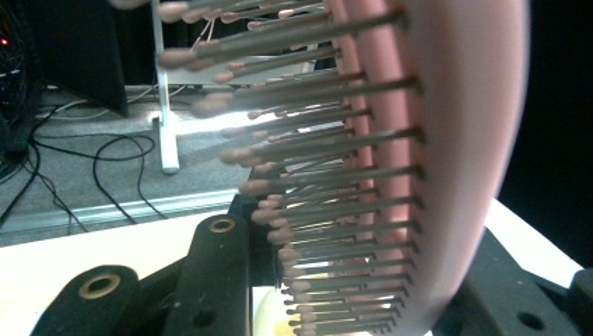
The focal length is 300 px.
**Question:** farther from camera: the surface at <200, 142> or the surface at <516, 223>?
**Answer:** It would be the surface at <200, 142>.

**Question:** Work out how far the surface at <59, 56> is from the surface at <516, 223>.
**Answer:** Somewhere around 1.82 meters.

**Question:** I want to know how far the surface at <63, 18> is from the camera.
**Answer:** Its depth is about 1.26 meters.

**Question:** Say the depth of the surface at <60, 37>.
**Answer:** About 1.33 meters.

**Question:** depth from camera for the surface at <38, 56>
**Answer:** Close to 1.45 meters.

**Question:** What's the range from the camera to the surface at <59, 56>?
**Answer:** Close to 1.40 meters.

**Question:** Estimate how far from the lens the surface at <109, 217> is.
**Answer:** Its depth is about 1.09 meters.

